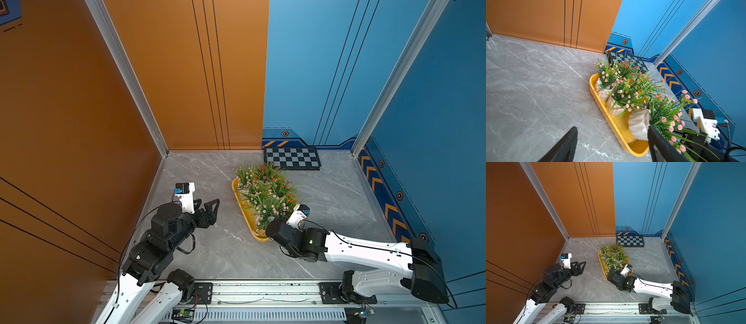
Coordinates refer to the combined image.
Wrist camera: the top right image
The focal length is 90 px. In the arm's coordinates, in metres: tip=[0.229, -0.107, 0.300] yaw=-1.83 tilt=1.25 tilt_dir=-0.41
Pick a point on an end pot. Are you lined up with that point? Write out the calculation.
End pot: pixel (638, 123)
Spot straight below the gripper: (577, 156)
Offset right in the image ≈ 0.165 m
Offset up in the image ≈ 0.080 m
Image right, in the arm's axes = (cos(yaw), sin(yaw)) = (cos(-1.83), sin(-1.83)) = (-0.256, -0.967)
Image up, in the arm's axes = (-sin(yaw), cos(yaw)) = (0.967, -0.256)
Move = offset right × image right + offset up × image up = 0.165 × (-0.256, -0.967) + 0.080 × (0.967, -0.256) = (0.035, -0.180) m
New position = tip + move = (0.229, -0.107) + (0.035, -0.180) = (0.264, -0.287) m
Distance to move = √(0.035² + (-0.180)²) = 0.183 m
Lined up (within 0.02 m)? 0.183 ≥ 0.02, so no
